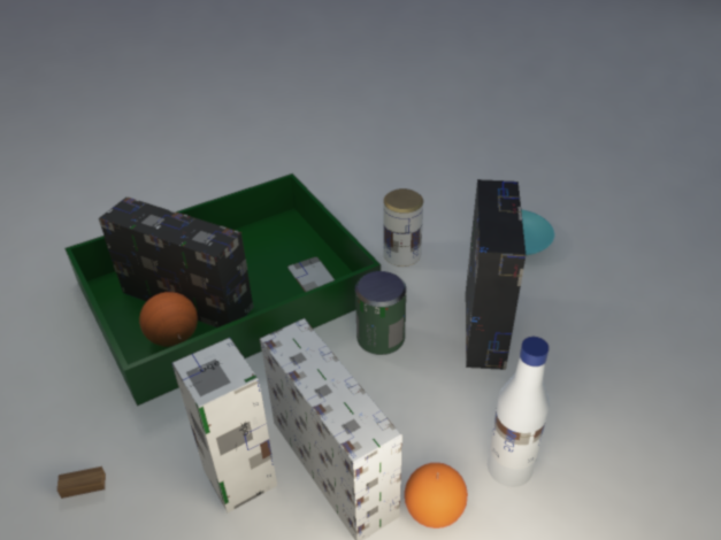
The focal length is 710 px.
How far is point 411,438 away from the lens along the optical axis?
953 mm

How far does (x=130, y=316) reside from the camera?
113.7cm

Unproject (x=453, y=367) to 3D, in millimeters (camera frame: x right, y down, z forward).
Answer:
(138, 144, 1045)

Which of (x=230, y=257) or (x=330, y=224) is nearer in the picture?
(x=230, y=257)

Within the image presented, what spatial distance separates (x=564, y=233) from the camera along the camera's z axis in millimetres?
1276

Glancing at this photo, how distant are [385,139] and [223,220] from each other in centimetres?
43.6

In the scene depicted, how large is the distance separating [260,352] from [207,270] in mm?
147

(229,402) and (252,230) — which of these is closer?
(229,402)

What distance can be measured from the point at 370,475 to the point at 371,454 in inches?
1.46

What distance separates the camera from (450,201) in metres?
1.356

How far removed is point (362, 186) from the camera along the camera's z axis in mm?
1398

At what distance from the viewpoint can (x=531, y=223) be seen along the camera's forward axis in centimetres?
128.2

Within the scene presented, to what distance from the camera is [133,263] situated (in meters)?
1.108

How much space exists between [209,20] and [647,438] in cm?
163.5

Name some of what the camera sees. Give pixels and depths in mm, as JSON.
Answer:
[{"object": "bottle", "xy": [520, 417], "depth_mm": 802}, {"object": "box", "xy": [493, 274], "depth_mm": 917}, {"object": "block", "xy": [81, 481], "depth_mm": 899}]

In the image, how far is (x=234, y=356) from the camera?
79.4 cm

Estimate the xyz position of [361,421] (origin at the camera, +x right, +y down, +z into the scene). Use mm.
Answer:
(1, 164, 771)

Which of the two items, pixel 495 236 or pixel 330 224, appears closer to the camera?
pixel 495 236
